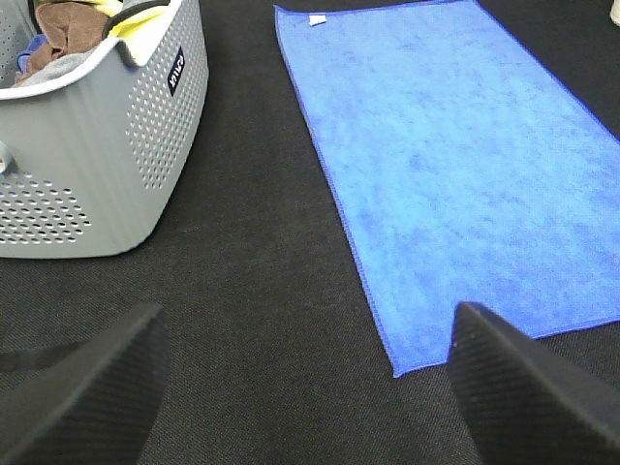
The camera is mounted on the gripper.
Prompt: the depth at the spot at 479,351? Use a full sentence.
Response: The camera sees the spot at 479,351 at a depth of 104 millimetres.

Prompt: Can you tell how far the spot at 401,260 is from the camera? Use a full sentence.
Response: The spot at 401,260 lies at roughly 435 millimetres from the camera.

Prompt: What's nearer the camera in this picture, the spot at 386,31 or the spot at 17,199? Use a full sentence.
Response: Looking at the spot at 386,31 and the spot at 17,199, what sits nearer the lens is the spot at 17,199.

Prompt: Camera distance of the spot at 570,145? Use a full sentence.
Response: The spot at 570,145 appears at a camera distance of 534 millimetres.

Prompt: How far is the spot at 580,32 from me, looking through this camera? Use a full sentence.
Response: The camera's distance to the spot at 580,32 comes out to 690 millimetres.

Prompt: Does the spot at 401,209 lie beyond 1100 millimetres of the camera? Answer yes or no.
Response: no

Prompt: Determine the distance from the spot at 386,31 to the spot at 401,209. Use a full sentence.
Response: distance from the spot at 386,31 to the spot at 401,209 is roughly 341 millimetres

